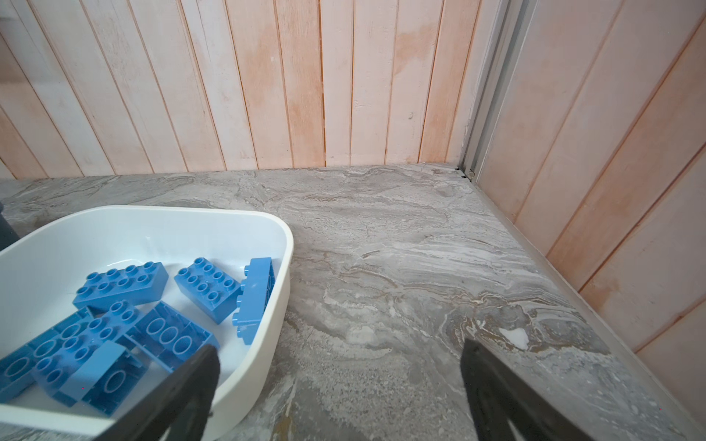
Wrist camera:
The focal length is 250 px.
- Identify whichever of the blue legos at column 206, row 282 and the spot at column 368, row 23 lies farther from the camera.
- the spot at column 368, row 23
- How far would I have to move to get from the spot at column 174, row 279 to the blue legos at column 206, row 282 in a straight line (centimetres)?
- about 3.4cm
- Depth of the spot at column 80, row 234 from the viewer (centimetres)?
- about 24.7cm
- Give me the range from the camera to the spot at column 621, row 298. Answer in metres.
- about 0.250m
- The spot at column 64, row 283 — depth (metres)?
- about 0.240m
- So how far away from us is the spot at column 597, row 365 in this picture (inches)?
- about 7.6in
